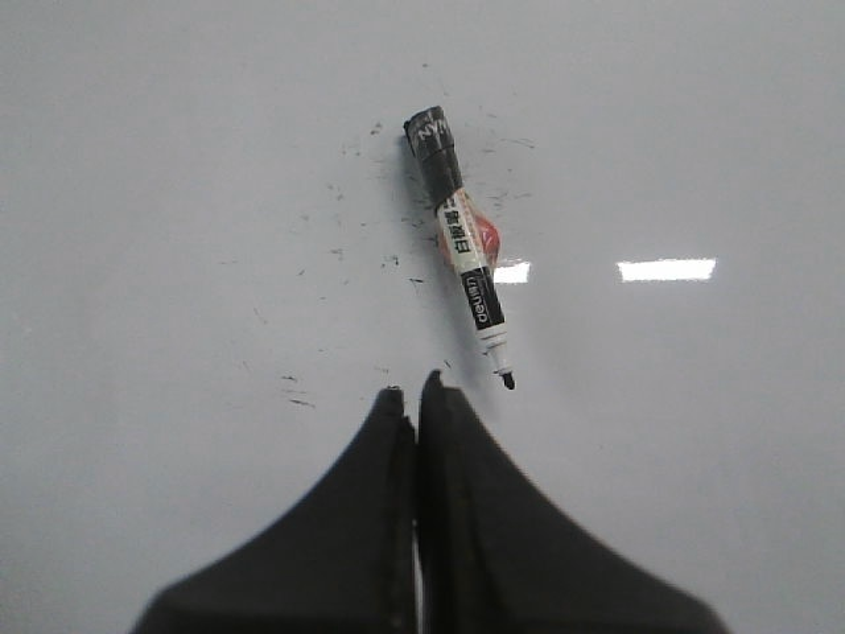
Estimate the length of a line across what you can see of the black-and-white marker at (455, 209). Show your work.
True span ~ 11.9 cm
Opposite edges: (421, 112), (505, 348)
Span in the image = sqrt((505 - 421)**2 + (348 - 112)**2) = 251 px
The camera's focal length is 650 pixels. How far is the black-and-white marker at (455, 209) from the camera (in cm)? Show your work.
Depth = focal length * true span / span in the image = 650 * 11.9 / 251 = 30.8 cm
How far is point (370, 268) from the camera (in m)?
0.330
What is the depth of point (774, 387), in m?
0.321
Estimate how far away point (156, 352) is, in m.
0.333
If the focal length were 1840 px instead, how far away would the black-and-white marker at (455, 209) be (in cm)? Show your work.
Depth = focal length * true span / span in the image = 1840 * 11.9 / 251 = 87.2 cm
